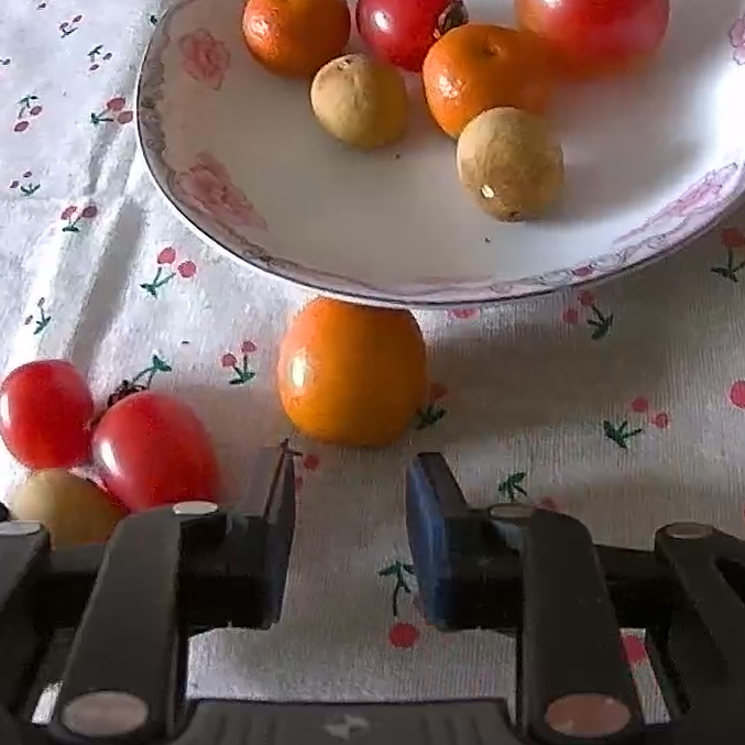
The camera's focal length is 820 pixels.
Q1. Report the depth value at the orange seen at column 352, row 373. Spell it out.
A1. seventeen centimetres

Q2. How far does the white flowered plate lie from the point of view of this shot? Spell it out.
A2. nineteen centimetres

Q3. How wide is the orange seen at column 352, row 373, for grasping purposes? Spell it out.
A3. three centimetres

